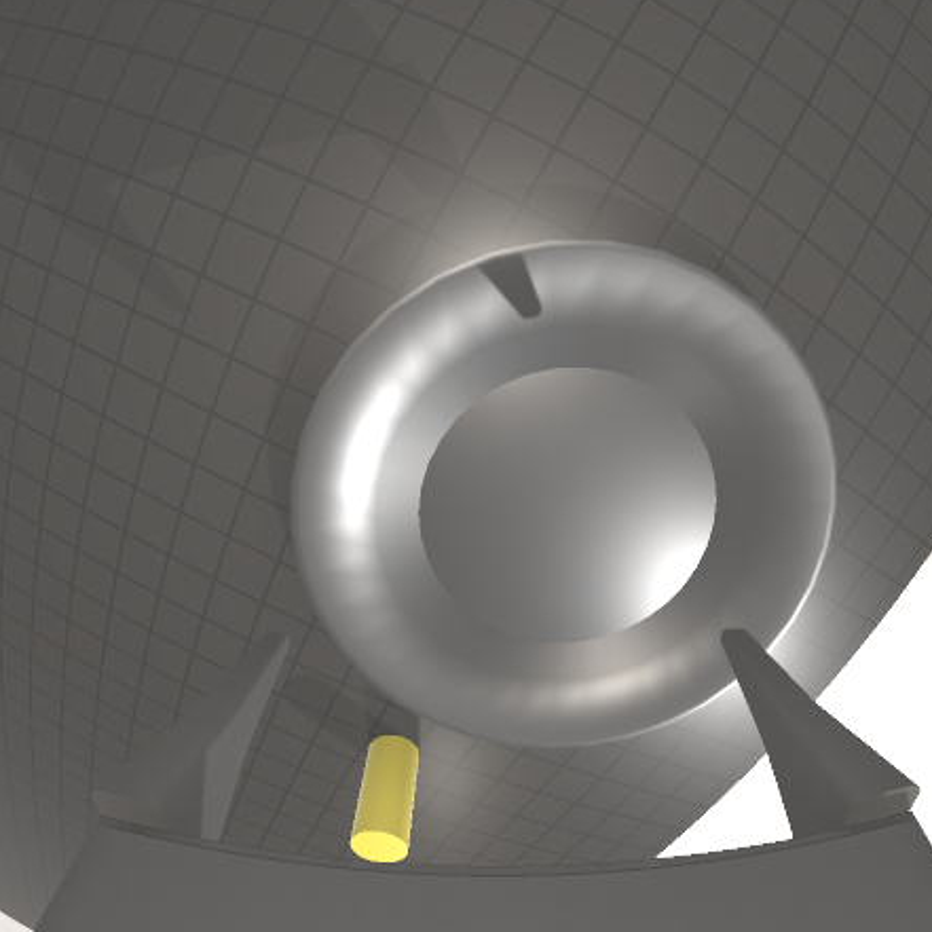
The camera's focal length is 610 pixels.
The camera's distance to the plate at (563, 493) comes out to 20.1 cm.
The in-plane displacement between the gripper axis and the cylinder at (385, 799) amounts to 4.4 cm left and 11.4 cm down.
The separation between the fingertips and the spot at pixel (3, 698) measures 31.4 cm.
